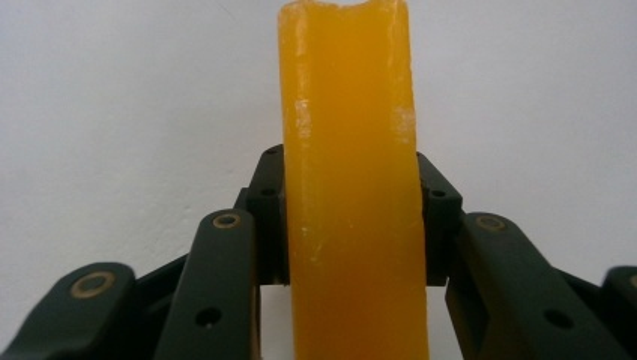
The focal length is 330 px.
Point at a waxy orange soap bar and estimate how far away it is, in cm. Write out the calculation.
Location: (349, 186)
Edge pixels: (284, 183), (418, 177)
Size in the image = √((418 − 284)² + (183 − 177)²) = 134 px
Real size ≈ 3.3 cm
Distance from the camera = focal length × real size / size in the image = 330 × 3.3 / 134 = 8.1 cm
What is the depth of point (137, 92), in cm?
14.7
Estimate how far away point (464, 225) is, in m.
0.08
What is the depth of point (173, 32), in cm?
14.9
